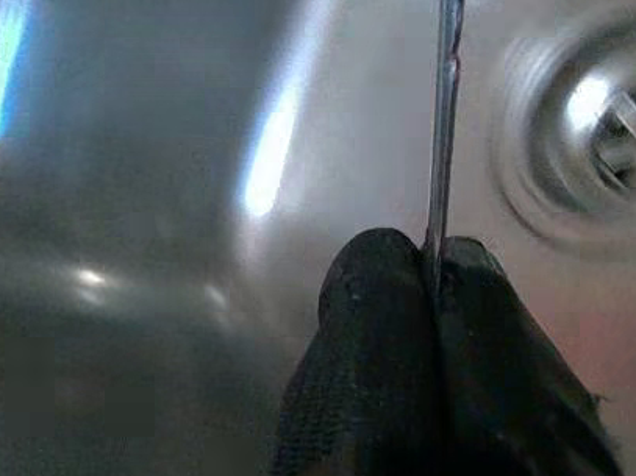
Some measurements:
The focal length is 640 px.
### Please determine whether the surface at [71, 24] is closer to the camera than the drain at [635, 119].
No.

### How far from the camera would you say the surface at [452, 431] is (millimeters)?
61 millimeters or so.

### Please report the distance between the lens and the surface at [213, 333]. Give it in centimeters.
The camera is 31.0 centimeters from the surface at [213, 333].

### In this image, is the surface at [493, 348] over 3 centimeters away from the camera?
Yes.

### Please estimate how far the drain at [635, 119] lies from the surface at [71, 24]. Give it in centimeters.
~24.3 centimeters

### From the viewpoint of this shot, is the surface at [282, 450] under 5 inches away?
Yes.

